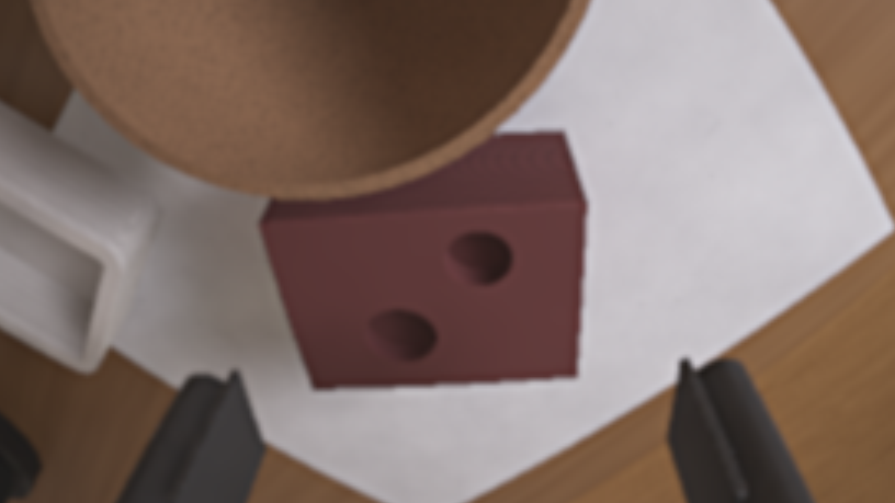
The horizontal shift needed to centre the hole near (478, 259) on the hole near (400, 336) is 0.036 metres.
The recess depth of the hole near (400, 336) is 0.007 metres.
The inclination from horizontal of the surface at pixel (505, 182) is 90 deg.
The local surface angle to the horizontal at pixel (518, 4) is 68 deg.
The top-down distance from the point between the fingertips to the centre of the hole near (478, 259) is 0.007 metres.
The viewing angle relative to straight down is 35 deg.
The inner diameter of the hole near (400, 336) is 0.021 metres.
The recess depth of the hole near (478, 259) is 0.008 metres.
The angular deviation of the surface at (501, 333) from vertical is 90 deg.
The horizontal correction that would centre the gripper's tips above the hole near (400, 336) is 0.029 metres.
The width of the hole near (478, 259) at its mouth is 0.018 metres.
